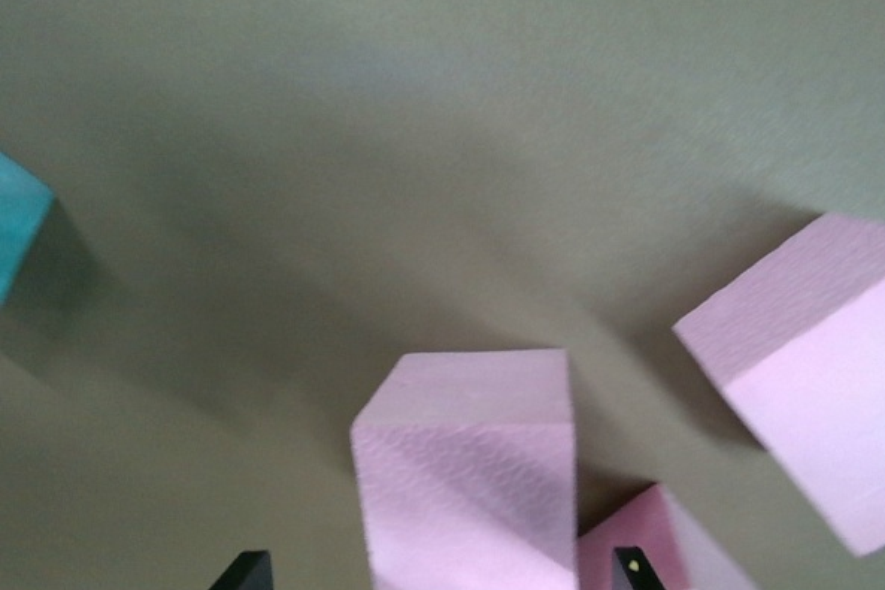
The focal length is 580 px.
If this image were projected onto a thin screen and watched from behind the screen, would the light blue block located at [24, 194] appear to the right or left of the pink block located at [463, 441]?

right

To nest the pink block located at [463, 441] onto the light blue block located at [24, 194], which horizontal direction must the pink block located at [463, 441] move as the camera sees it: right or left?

left

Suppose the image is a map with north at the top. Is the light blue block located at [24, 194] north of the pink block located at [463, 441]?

yes

